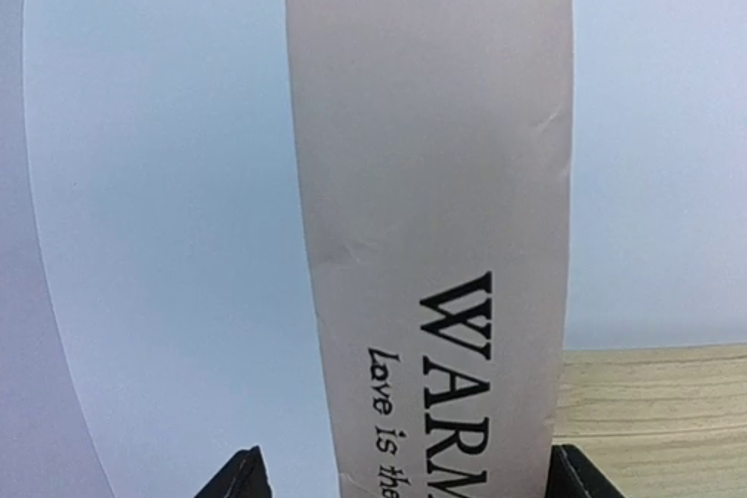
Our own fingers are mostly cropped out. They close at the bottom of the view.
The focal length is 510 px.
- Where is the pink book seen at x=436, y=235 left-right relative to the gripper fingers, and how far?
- About 0.4 cm right, I think.
